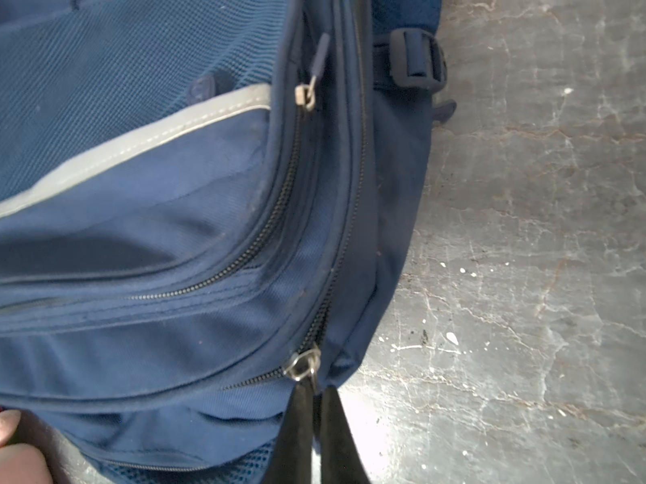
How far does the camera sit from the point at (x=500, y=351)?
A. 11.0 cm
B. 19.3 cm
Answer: B
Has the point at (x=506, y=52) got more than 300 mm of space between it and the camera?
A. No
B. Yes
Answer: A
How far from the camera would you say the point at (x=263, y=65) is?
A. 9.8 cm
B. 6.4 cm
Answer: A
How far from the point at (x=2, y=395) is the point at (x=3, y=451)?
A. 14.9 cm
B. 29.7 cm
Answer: B
